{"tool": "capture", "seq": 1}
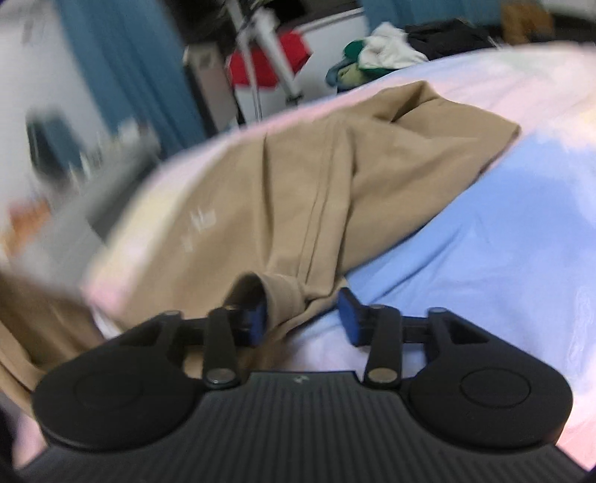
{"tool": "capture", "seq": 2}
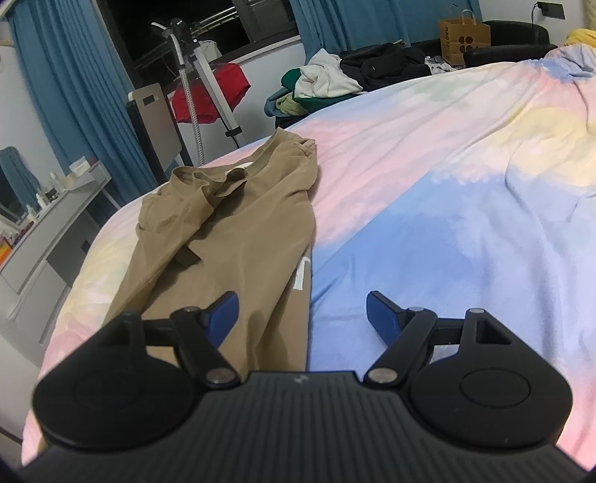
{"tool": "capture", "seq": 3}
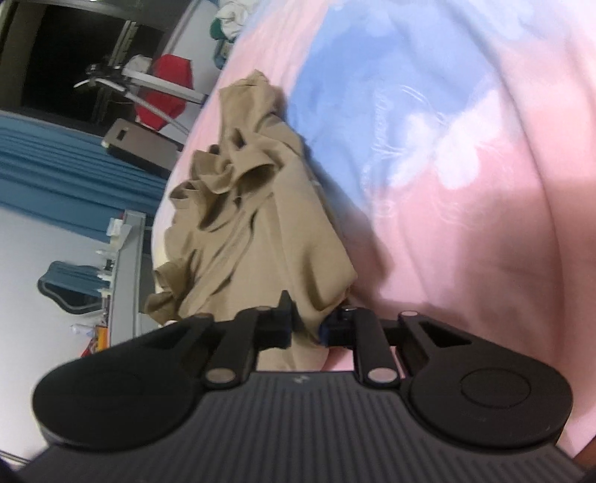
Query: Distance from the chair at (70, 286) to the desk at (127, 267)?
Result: 58.4 centimeters
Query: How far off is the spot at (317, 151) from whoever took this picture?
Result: 21.4 centimeters
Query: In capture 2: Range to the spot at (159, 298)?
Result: 29.9 centimeters
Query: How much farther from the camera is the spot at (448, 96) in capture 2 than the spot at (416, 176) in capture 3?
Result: 32.6 centimeters
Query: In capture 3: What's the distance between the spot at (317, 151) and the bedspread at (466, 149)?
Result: 12.3 centimeters
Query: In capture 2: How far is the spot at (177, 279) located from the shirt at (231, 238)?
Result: 9.2 centimeters
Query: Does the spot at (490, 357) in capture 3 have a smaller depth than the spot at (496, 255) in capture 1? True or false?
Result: True
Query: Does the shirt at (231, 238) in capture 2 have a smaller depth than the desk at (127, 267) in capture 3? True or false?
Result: True
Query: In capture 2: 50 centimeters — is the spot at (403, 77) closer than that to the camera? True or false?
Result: False
